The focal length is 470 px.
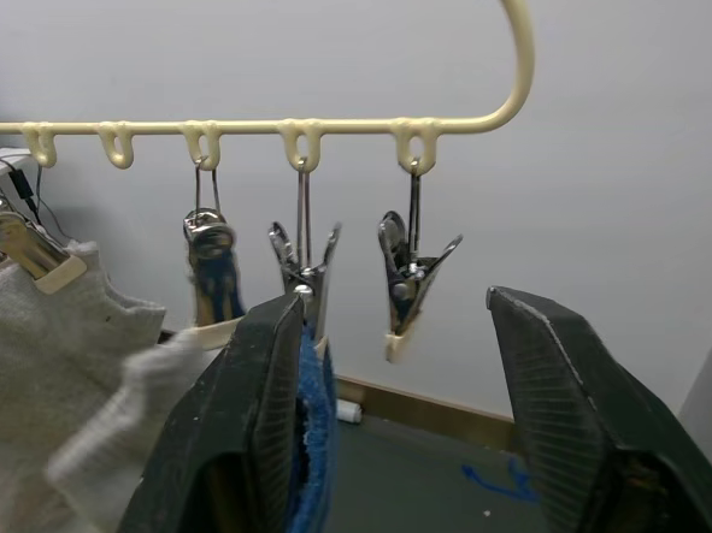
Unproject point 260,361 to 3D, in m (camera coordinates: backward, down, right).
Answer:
(-0.074, 0.015, -0.015)

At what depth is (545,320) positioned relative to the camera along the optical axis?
0.081 meters

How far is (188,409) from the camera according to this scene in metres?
0.070

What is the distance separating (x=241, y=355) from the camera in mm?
75

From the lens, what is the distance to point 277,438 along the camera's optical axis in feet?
0.243

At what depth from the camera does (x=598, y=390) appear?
0.067 metres

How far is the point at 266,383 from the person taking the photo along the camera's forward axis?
0.071m

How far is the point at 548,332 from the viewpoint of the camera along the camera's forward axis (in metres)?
0.078

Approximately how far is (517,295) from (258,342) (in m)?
0.055

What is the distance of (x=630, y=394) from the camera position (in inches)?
2.63

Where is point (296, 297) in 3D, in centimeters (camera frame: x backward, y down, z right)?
(-9.7, 0.6, -1.2)

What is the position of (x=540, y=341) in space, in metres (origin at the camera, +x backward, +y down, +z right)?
(-0.080, 0.013, 0.031)

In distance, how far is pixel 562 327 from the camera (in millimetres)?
78
